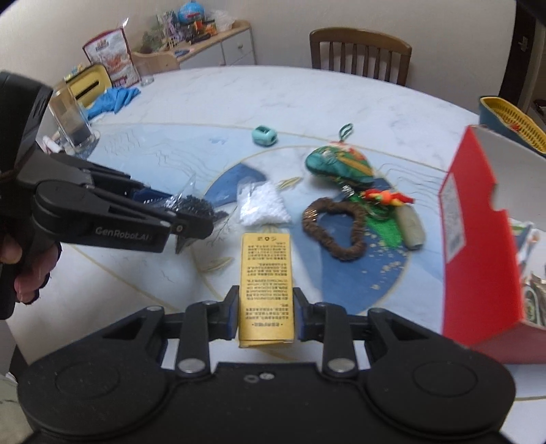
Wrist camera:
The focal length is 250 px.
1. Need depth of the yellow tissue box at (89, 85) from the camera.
543 mm.
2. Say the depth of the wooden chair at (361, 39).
813 mm.
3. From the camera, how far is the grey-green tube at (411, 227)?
234 mm.
